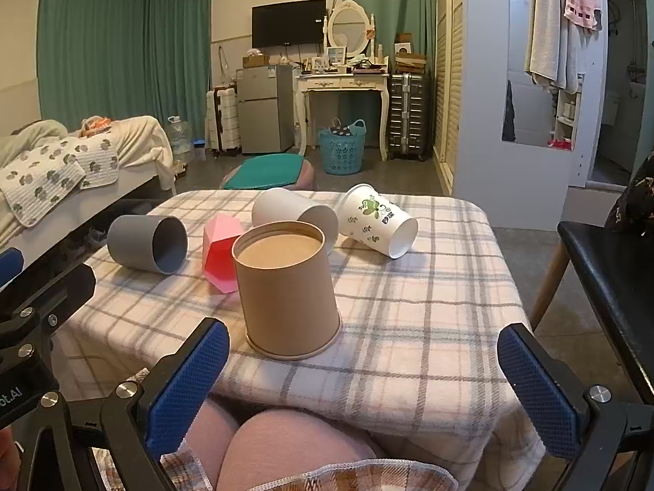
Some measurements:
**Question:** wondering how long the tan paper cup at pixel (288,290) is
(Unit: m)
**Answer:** About 0.117 meters

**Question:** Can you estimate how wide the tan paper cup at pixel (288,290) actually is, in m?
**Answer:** About 0.073 meters

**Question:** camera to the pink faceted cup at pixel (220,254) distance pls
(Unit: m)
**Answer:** About 0.302 meters

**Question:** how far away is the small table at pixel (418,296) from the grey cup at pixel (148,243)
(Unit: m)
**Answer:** About 0.304 meters

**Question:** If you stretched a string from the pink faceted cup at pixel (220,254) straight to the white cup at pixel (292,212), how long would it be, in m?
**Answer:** About 0.092 meters

